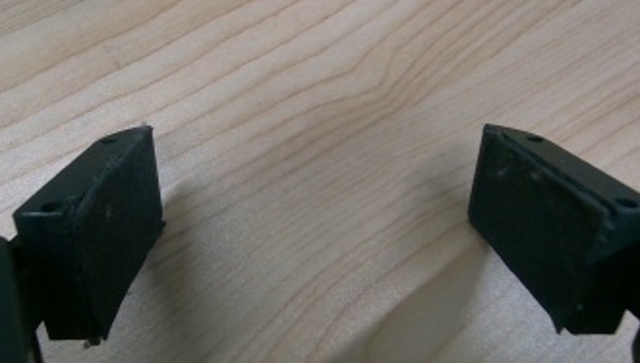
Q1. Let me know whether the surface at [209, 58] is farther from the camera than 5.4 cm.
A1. yep

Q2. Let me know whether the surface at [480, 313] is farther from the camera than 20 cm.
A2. nope

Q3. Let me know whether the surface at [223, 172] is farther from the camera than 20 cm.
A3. nope

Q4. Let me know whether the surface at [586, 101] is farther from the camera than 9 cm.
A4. yep

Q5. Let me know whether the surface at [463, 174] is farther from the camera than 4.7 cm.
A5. yep

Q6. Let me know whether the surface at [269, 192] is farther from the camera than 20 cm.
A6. nope

